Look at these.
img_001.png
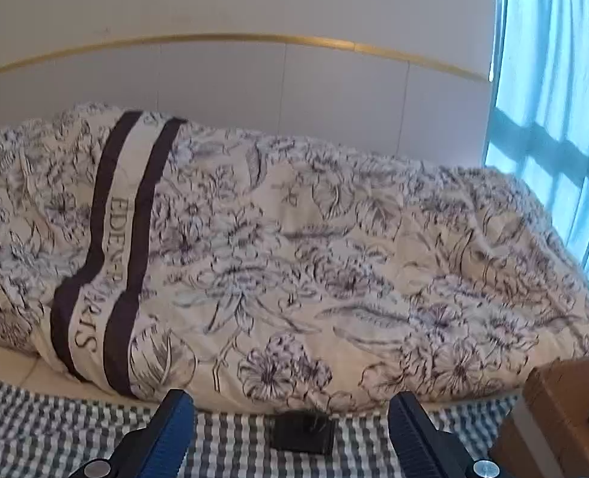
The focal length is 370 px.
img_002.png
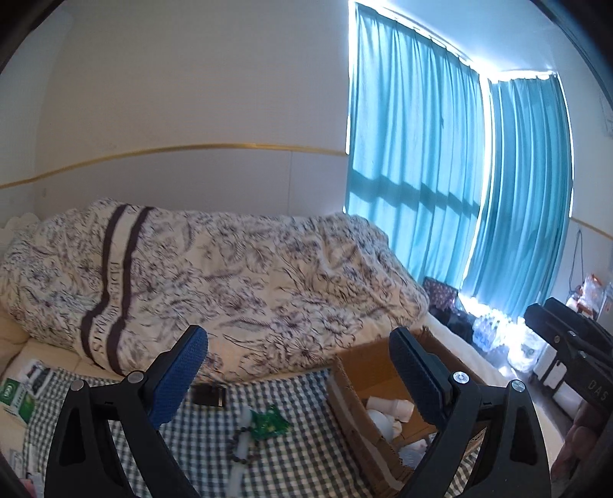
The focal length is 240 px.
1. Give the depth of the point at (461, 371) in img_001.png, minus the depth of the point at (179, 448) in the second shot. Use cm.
16 cm
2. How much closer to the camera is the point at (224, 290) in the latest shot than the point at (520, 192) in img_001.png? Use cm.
12 cm
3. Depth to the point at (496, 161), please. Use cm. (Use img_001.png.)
130 cm
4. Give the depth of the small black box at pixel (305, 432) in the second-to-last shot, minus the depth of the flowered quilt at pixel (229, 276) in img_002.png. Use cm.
-30 cm
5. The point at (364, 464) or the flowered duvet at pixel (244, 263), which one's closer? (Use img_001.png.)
the point at (364, 464)
